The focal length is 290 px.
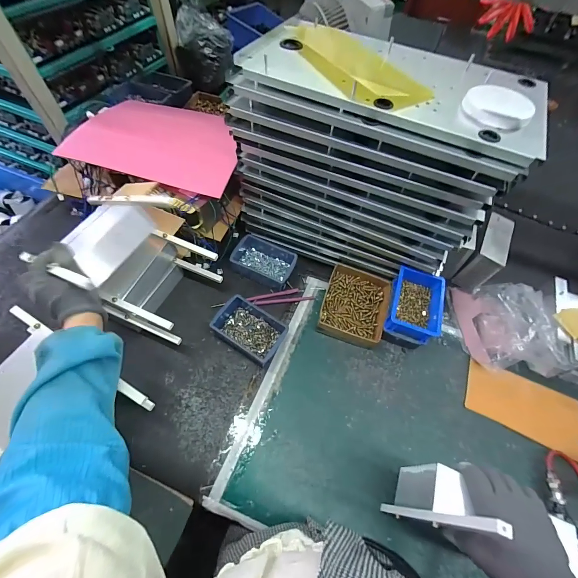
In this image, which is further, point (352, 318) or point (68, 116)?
point (68, 116)

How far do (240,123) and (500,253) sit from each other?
628 mm

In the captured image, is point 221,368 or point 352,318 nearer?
point 221,368

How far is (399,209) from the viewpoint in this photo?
0.546 meters

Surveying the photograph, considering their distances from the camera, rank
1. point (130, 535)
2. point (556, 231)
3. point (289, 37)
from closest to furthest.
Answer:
point (130, 535) → point (289, 37) → point (556, 231)

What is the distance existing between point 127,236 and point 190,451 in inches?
15.64

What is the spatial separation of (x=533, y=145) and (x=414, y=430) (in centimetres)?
51.1

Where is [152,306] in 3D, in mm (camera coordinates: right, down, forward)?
(-295, 38, 624)

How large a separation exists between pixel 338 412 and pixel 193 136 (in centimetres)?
72.8

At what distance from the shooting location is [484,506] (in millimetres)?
347

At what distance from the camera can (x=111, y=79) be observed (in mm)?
1001

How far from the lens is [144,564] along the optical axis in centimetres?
22.0

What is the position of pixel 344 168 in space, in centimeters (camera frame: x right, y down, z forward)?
(10.2, -22.3, 53.5)

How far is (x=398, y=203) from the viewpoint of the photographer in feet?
1.764

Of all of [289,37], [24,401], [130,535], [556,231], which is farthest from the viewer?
[556,231]

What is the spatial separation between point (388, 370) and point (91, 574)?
1.803 feet

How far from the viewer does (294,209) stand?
66.8 centimetres

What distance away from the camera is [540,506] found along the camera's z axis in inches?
13.72

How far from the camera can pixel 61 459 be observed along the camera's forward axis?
279 mm

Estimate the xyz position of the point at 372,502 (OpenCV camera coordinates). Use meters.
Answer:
(0.143, 0.366, 0.496)

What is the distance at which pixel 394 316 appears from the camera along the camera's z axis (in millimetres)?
567

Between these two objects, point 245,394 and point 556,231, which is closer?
point 245,394

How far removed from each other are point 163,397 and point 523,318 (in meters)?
0.745
